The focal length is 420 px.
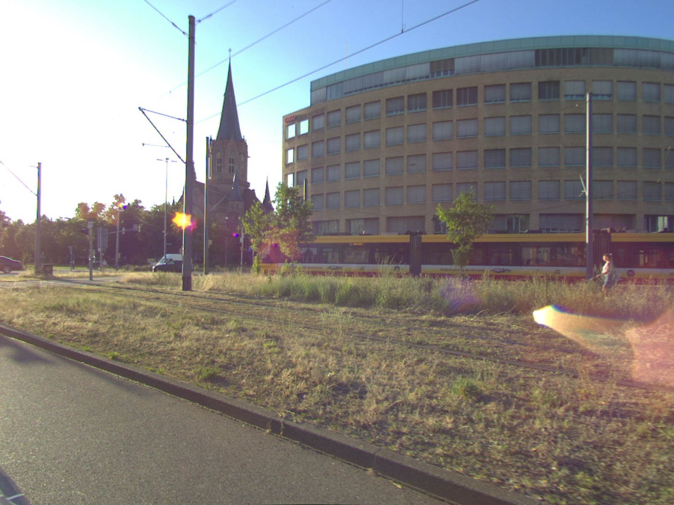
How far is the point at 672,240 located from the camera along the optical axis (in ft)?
84.0

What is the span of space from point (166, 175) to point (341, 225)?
23997 mm

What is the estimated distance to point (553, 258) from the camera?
27042 millimetres

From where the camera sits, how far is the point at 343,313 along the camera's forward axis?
10742mm

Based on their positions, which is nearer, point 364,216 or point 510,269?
point 510,269

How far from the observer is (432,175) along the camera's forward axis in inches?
1925

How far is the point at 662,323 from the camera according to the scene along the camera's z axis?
7.90 m

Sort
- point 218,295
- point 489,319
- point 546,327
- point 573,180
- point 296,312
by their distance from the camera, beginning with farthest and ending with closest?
1. point 573,180
2. point 218,295
3. point 296,312
4. point 489,319
5. point 546,327

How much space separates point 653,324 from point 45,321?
11762 mm

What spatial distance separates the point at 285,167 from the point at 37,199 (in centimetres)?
3729

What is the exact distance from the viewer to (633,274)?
25.9 m

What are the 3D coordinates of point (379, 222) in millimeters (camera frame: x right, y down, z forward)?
(5101, -3543, 51077)

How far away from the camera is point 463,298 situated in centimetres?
1085

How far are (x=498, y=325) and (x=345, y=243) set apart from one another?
22845 millimetres

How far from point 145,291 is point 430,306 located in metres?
12.2

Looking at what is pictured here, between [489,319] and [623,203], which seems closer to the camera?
[489,319]

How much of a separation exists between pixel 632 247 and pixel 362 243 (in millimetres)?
16423

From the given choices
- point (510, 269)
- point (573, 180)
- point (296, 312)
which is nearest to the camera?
point (296, 312)

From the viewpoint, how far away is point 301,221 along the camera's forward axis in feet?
60.8

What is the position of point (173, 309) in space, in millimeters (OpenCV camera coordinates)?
(-4348, 1477, 10974)

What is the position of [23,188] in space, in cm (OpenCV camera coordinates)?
(-1976, -391, 2542)

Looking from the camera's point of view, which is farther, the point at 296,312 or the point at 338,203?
the point at 338,203

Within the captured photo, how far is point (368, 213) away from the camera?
51833 millimetres
